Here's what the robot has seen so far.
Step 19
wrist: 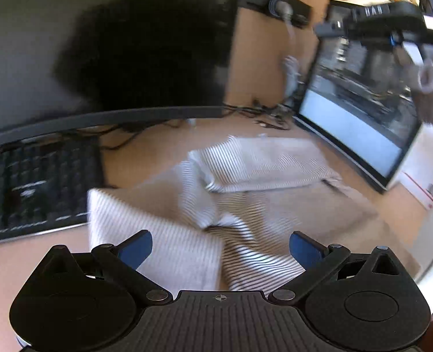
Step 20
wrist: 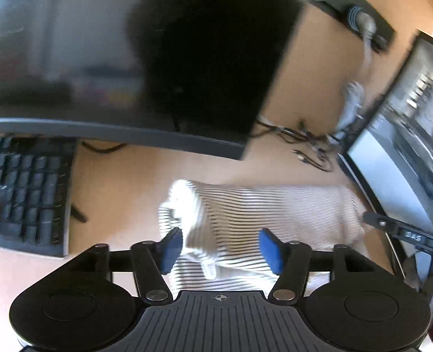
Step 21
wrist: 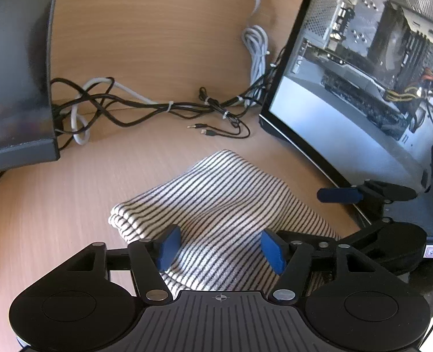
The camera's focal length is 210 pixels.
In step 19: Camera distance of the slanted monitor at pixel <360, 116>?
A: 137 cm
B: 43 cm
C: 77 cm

B

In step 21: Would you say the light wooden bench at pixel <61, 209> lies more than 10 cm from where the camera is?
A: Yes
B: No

A

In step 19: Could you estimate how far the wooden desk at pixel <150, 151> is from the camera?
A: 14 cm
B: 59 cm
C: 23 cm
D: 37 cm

D

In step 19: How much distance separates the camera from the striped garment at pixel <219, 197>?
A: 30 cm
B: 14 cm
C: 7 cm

A

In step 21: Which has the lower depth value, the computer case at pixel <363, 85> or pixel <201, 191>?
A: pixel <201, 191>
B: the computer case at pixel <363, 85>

A

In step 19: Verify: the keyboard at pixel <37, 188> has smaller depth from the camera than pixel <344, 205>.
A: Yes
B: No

A

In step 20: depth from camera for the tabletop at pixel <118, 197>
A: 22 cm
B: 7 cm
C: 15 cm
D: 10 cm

A

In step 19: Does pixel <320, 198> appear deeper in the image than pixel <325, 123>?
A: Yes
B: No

B

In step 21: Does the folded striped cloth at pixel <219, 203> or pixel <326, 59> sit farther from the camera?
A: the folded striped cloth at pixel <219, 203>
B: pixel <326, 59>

B

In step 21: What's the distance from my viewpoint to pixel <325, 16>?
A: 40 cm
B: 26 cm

B

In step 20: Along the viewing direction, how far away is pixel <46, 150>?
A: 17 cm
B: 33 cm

A

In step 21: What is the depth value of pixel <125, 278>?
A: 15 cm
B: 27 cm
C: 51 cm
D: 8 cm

A

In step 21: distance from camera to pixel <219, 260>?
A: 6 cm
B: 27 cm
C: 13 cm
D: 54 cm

C

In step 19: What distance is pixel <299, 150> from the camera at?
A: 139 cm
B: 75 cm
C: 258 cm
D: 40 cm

D

